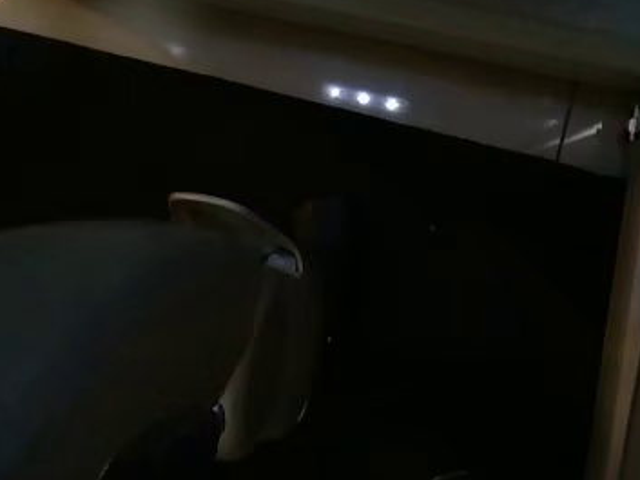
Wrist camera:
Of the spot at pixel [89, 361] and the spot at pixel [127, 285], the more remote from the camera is the spot at pixel [127, 285].
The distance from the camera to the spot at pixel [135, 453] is 8.7 cm.
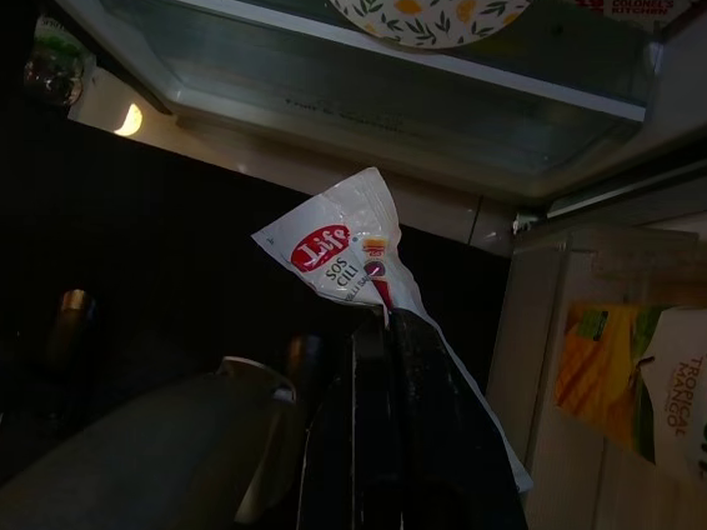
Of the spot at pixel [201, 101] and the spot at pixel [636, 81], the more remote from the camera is the spot at pixel [201, 101].
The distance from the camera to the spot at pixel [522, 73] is 30.7 cm.
